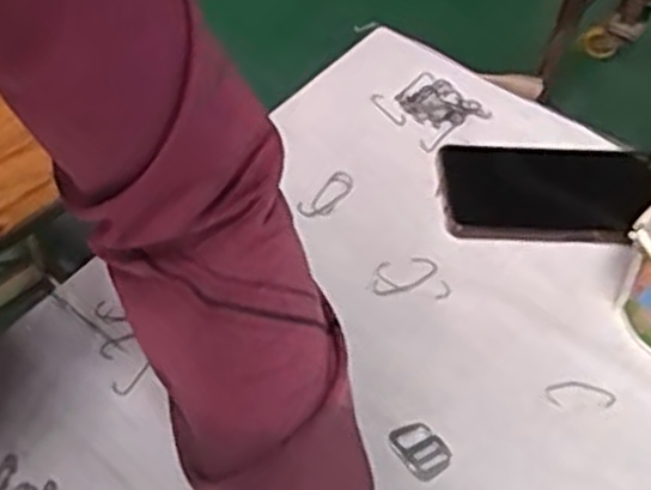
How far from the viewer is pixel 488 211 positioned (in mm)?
643

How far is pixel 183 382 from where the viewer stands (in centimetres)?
36.3

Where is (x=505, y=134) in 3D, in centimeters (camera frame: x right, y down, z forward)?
(13.4, -8.3, 69.6)

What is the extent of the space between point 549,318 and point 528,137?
0.161 m

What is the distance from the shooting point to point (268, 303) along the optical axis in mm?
339

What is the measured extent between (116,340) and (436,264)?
0.215 meters

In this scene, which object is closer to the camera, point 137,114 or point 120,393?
point 137,114

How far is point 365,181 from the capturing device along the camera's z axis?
65.9cm

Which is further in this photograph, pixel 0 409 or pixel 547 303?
pixel 547 303

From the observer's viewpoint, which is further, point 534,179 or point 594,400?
point 534,179

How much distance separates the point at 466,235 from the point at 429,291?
5.5 centimetres

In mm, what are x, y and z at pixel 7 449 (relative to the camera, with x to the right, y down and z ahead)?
(-180, 117, 503)

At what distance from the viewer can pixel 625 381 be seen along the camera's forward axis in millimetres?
576

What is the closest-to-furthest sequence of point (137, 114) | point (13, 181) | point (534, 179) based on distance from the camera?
point (137, 114) < point (534, 179) < point (13, 181)

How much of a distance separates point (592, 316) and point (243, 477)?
32.1 cm

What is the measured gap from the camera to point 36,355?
54.6 centimetres

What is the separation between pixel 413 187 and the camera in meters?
0.658

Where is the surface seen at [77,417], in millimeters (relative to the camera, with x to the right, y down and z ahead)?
(-145, 101, 521)

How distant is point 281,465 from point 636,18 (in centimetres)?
183.0

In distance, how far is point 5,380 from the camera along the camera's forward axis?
521mm

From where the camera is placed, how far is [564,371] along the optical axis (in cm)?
57.5

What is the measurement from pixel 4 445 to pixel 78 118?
281mm

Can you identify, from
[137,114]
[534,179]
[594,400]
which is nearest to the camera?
[137,114]
